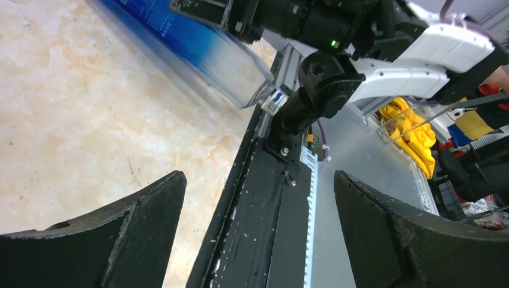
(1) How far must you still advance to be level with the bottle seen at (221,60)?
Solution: Looks like 0.202 m.
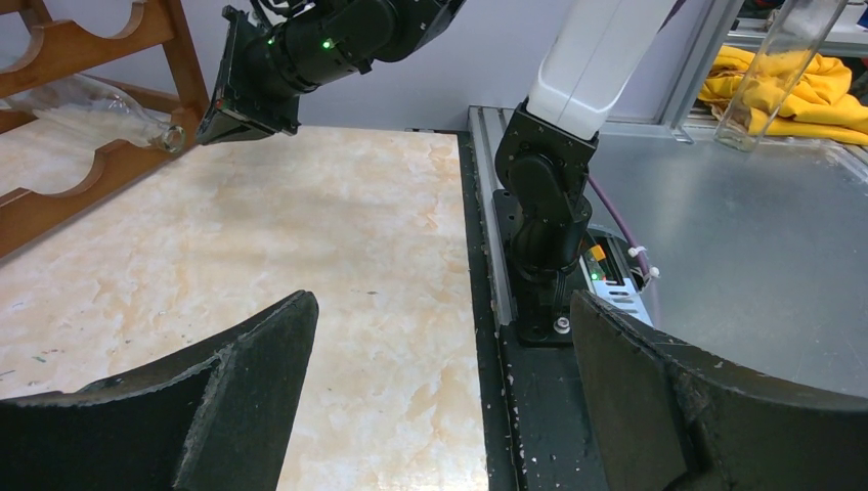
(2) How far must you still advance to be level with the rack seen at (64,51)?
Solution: Looks like 0.275 m.
